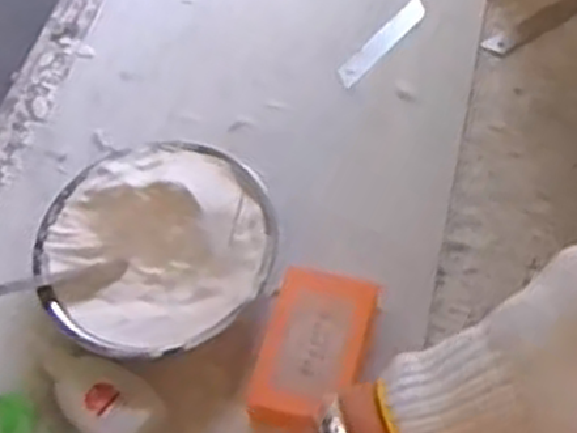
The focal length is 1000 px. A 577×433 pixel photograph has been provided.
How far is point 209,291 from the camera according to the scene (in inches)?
25.77

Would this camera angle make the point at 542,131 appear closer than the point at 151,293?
No

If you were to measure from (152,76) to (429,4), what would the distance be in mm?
231

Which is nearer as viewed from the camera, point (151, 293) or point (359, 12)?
point (151, 293)

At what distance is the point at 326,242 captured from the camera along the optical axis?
696 millimetres

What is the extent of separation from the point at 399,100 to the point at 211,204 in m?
0.18

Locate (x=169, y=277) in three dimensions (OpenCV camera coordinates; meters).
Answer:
(-0.075, 0.038, 0.663)

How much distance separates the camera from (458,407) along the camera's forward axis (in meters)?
0.35

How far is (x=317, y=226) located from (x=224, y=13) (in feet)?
0.70

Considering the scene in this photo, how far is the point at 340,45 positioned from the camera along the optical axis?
0.79 meters

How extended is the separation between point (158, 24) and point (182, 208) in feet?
0.67

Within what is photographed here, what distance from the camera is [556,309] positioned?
0.35 metres

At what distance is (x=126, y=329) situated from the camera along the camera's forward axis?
64.8 cm

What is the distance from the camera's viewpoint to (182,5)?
0.81 metres

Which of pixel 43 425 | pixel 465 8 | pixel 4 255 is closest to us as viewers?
pixel 43 425

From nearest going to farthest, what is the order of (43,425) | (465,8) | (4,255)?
(43,425)
(4,255)
(465,8)

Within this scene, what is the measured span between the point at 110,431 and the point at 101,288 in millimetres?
92

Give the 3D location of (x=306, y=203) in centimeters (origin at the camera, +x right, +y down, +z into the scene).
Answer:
(1.4, -1.0, 71.6)

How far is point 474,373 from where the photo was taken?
35.5 cm

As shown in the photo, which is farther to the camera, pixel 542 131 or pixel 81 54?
pixel 81 54

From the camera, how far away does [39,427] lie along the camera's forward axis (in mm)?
650

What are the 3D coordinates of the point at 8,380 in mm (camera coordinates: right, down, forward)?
(-173, 100, 662)

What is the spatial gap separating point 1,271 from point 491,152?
1.156 ft
